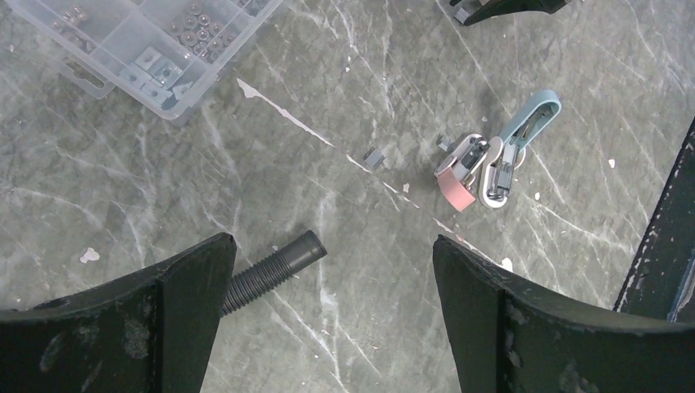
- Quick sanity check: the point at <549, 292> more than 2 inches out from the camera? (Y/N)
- Y.
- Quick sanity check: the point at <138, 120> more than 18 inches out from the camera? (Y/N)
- N.
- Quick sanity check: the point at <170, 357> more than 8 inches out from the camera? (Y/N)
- N.
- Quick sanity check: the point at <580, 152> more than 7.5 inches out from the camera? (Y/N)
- Y.
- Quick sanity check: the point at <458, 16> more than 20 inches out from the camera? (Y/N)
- N.
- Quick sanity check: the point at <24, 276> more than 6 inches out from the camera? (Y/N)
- Y.
